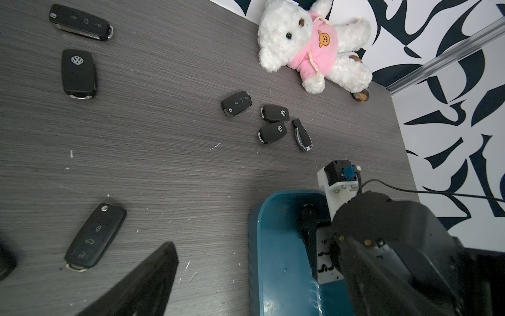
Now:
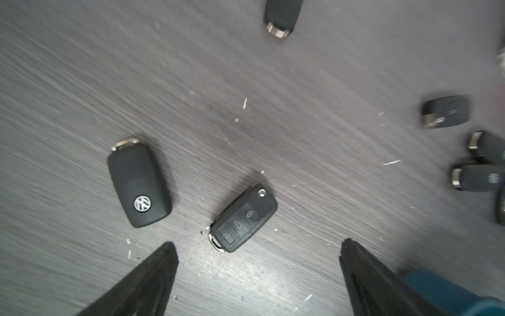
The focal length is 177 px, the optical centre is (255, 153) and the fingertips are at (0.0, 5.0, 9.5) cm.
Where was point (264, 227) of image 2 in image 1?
[125, 234]
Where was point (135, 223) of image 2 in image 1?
out of view
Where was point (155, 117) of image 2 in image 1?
out of view
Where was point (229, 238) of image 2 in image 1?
[85, 255]
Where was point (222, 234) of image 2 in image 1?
[77, 256]
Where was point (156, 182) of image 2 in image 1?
out of view
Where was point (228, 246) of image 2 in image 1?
[87, 262]
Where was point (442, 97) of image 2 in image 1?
[226, 97]
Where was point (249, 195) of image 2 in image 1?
[93, 215]
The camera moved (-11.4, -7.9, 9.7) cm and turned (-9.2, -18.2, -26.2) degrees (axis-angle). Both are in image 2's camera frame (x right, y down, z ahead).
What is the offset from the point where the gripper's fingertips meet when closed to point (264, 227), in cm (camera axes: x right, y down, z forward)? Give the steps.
In image 1: (125, 234)
Lens distortion: small
Corrected for the turn = (125, 234) rotated by (9.2, 18.2, 26.2) degrees = (187, 151)
Disparity in x = 187 - 264 = -77 px
Pixels from centre = 187 - 255 = -68 px
Depth = (focal length * move right - pixels from centre * move ahead) / disparity = (177 * (-11.4) - (-68) * 9.7) / (-77) = (-2017.8 - (-659.6)) / (-77) = -1358.2 / (-77) = 17.6 cm
Right of the camera: about 0.9 cm
Down from the camera: about 7.0 cm
Offset = (right, down, depth) - fingertips = (0.9, 7.0, 17.6) - (0.0, 5.0, 9.5) = (0.9, 2.0, 8.1) cm
Between the fingers? no
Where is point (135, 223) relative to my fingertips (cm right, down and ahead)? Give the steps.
In image 1: out of view, so can't triangulate
Depth by eye: about 14.3 cm
Right of the camera: about -9.8 cm
Down from the camera: about 5.4 cm
Offset = (right, down, depth) - fingertips = (-9.8, 5.4, 14.3) - (0.0, 5.0, 9.5) = (-9.8, 0.4, 4.8) cm
Between the fingers? no
